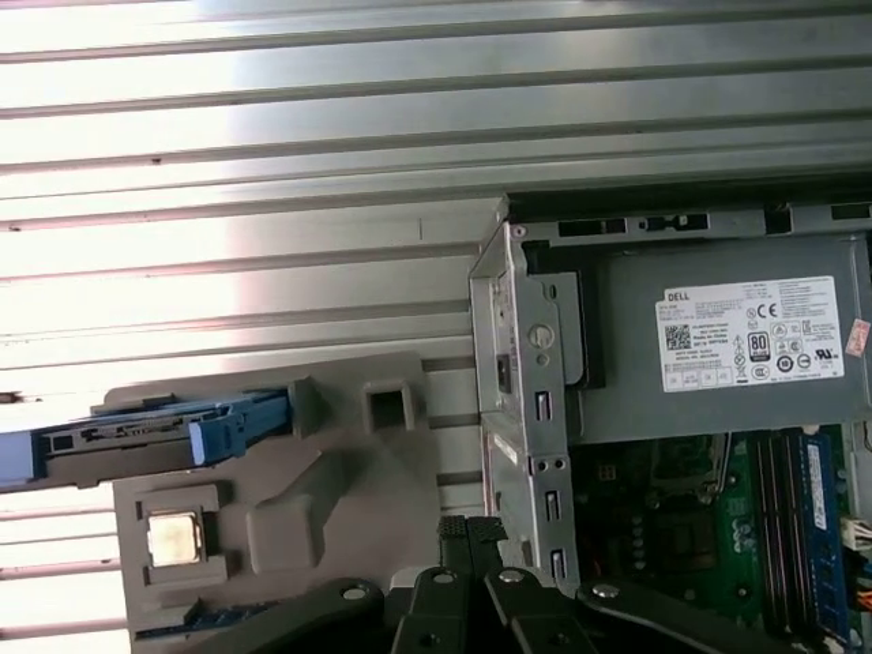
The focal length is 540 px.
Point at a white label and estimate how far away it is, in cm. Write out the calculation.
Position in the image: (755, 333)
Endpoints: (660, 342), (839, 325)
Size in the image = √((839 - 660)² + (342 - 325)²) = 180 px
Real size ≈ 7.7 cm
Depth = focal length × real size / size in the image = 540 × 7.7 / 180 = 23.1 cm
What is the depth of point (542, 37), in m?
0.391
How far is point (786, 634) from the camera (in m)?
0.351
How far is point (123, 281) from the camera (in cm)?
37.8
